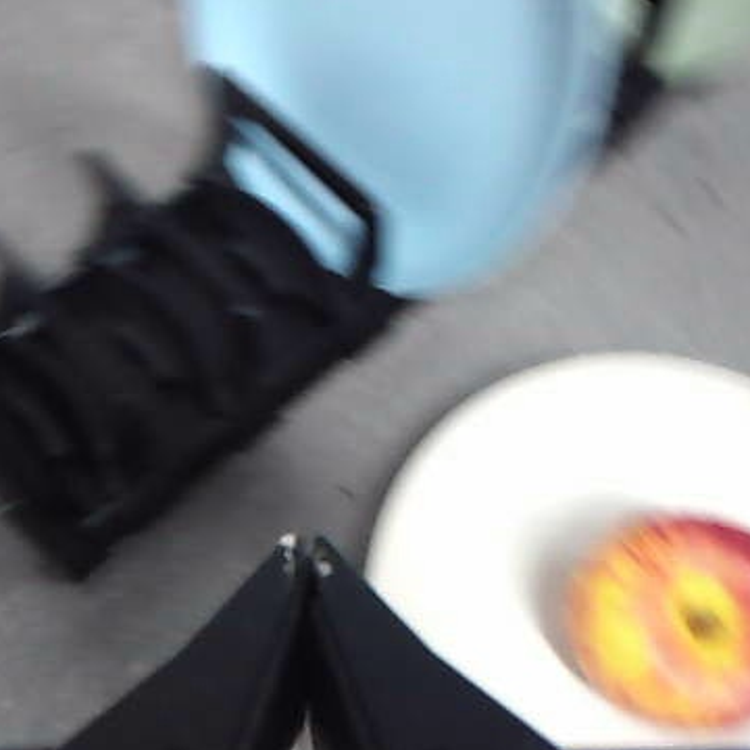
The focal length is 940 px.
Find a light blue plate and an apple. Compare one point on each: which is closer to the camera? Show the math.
Light blue plate: at (411, 17), depth ≈ 36.8 cm
Apple: at (690, 615), depth ≈ 29.0 cm
Depths: 29.0 < 36.8
Closer to the camera: apple
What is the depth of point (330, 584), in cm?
11.4
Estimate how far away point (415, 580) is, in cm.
35.5
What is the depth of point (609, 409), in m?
0.37
